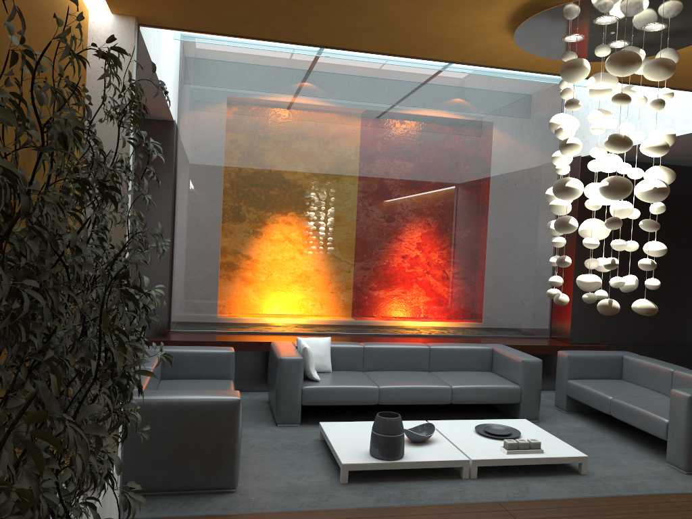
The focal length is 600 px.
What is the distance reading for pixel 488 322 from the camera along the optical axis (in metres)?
7.96

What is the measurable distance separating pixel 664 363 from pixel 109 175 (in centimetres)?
584

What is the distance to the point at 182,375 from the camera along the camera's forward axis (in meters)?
5.71

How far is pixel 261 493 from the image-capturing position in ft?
13.6

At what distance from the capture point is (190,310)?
23.4 ft

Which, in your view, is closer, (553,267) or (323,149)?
(323,149)

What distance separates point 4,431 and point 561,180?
2.67 meters

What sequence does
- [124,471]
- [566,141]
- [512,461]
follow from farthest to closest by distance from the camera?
[512,461] > [124,471] > [566,141]

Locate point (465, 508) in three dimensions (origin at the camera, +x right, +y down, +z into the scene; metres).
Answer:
(0.80, 1.68, 4.04)

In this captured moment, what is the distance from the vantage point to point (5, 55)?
213 cm

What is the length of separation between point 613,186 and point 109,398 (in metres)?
2.37

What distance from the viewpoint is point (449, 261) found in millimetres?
7810

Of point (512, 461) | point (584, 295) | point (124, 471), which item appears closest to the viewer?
point (584, 295)

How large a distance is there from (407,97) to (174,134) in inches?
116

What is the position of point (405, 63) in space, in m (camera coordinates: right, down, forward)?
(0.65, -2.16, 6.63)

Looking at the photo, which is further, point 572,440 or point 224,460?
point 572,440

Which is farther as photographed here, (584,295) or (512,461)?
(512,461)

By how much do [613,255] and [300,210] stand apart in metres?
4.08

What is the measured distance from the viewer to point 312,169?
7.39 metres

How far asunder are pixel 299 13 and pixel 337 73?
4246mm

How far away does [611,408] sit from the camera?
5.83 meters

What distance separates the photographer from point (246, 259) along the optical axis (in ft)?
23.8

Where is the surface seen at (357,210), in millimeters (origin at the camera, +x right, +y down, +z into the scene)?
(140, -615, 7525)
